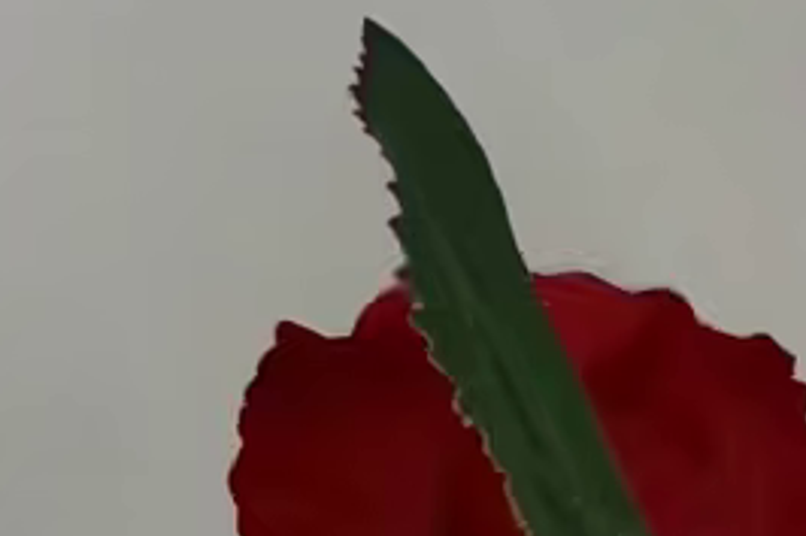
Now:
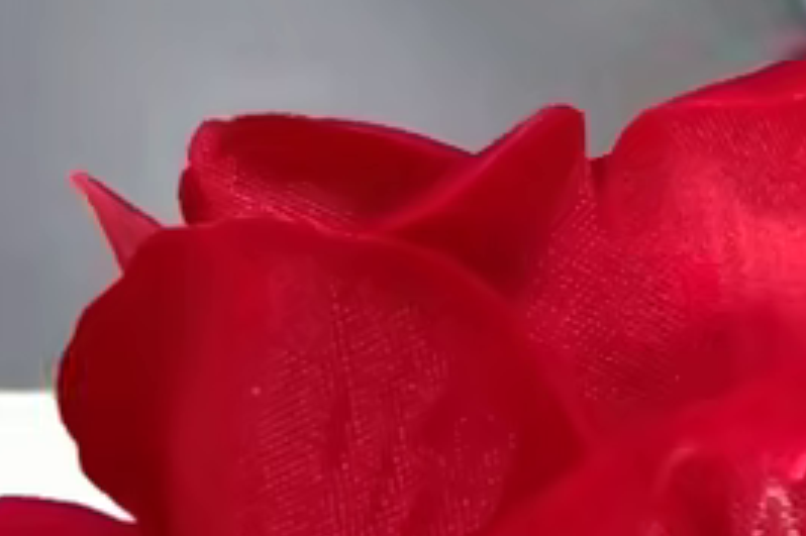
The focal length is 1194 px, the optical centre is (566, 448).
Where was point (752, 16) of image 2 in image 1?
out of view
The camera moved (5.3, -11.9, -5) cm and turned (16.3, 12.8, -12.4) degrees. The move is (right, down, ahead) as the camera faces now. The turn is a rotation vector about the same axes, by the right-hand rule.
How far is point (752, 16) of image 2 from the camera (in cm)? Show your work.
Same point in image 1: out of view, so can't triangulate
Depth by eye ≈ 240.9 cm
